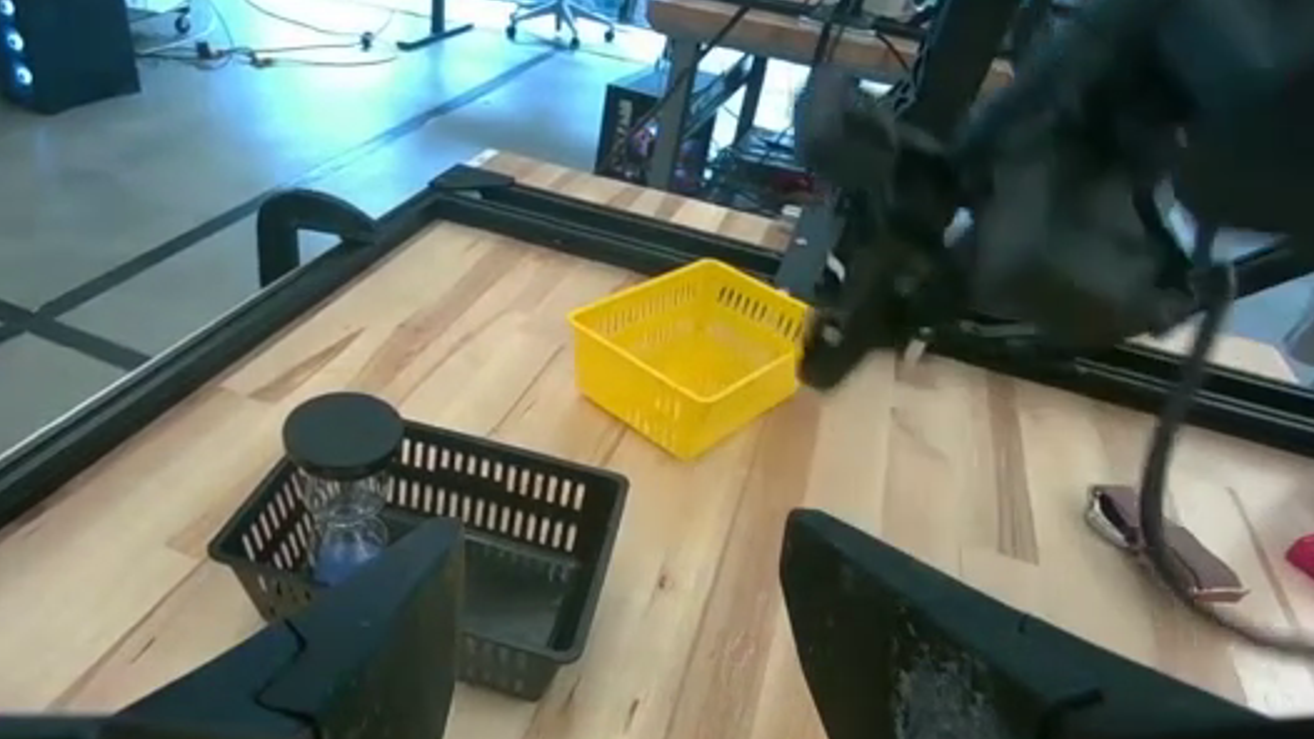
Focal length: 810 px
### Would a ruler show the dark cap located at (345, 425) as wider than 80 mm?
no

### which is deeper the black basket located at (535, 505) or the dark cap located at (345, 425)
the black basket

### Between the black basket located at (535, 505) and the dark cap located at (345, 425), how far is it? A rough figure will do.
5 in

